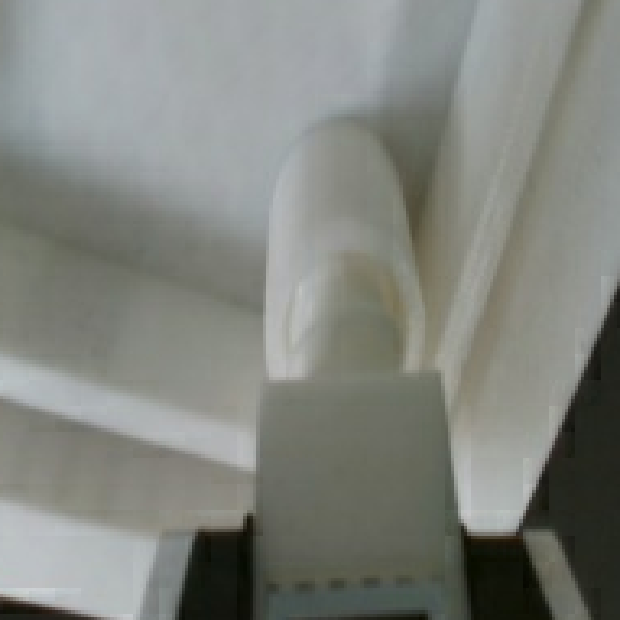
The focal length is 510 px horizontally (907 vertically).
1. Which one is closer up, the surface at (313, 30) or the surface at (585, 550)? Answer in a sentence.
Pretty sure it's the surface at (313, 30).
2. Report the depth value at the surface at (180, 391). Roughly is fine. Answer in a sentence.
The camera is 14 centimeters from the surface at (180, 391).
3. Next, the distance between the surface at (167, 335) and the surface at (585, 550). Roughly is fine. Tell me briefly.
About 15 centimeters, straight-line.
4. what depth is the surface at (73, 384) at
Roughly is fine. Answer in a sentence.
It's about 13 centimeters away.
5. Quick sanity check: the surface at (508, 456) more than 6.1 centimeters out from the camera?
yes
